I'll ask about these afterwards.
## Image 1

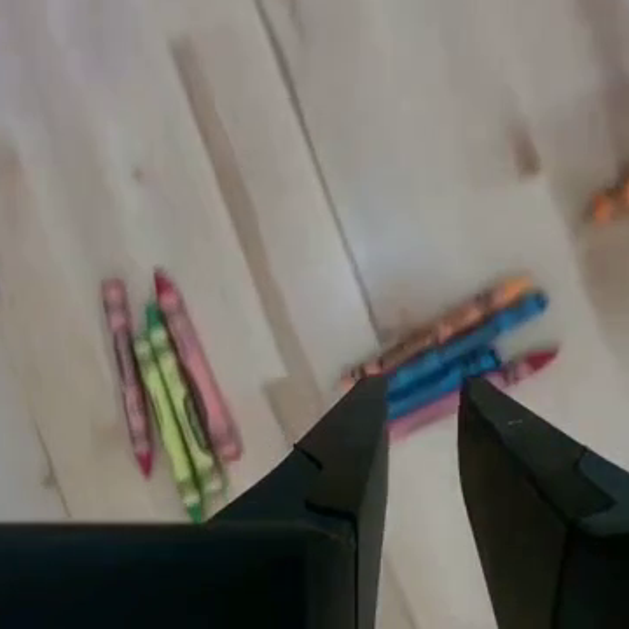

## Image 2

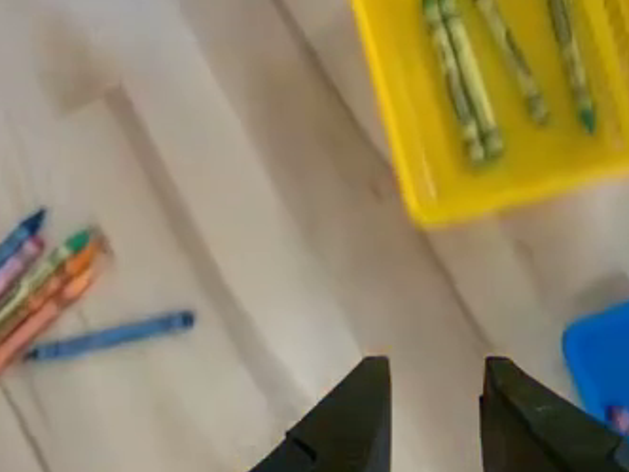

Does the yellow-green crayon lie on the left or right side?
Right.
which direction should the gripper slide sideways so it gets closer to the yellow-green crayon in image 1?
Left.
